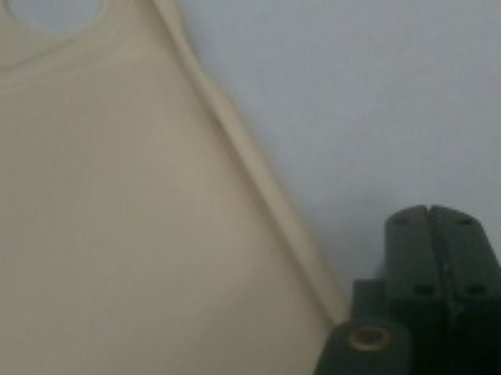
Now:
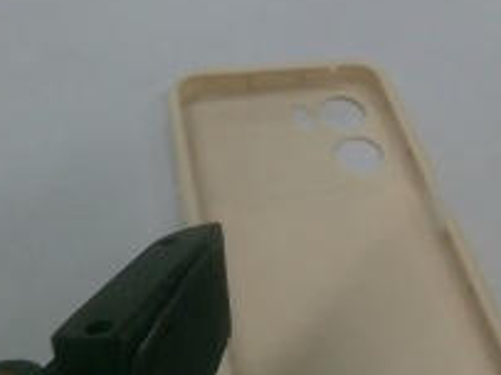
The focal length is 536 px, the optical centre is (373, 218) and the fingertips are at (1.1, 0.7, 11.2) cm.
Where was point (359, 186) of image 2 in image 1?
[55, 52]
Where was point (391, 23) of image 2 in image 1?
out of view
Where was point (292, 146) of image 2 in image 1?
out of view
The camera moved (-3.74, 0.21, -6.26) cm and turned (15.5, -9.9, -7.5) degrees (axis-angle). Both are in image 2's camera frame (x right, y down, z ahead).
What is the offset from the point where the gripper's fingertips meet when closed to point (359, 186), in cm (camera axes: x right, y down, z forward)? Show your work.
Match in image 1: (55, 52)
Lens distortion: small
Without the rotation = (55, 52) rotated by (-15.5, 9.9, 7.5) degrees = (194, 179)
Shift in x = 194 - 359 = -165 px
Pixels from centre = 194 - 373 = -179 px
Depth = (focal length * move right - pixels from centre * move ahead) / shift = (536 * (-3.74) - (-179) * (-6.26)) / (-165) = (-2004.64 - 1120.54) / (-165) = -3125.18 / (-165) = 18.9 cm
Right of the camera = (x - centre x) * depth / focal length = (359 - 373) * 18.9 / 536 = -0.5 cm
Down from the camera = (y - centre y) * depth / focal length = (186 - 218) * 18.9 / 536 = -1.1 cm
Offset = (right, down, depth) - fingertips = (-0.5, -1.1, 18.9) - (1.1, 0.7, 11.2) = (-1.6, -1.8, 7.7) cm
Between the fingers? no
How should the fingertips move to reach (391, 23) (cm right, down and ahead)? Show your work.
Match in image 1: out of view, so can't triangulate
Depth ~ 24.7 cm
Right of the camera = (x - centre x) * depth / focal length = (391 - 373) * 24.7 / 536 = 0.8 cm
Down from the camera = (y - centre y) * depth / focal length = (23 - 218) * 24.7 / 536 = -9.0 cm
Offset = (right, down, depth) - fingertips = (0.8, -9.0, 24.7) - (1.1, 0.7, 11.2) = (-0.3, -9.7, 13.5) cm
Between the fingers? no
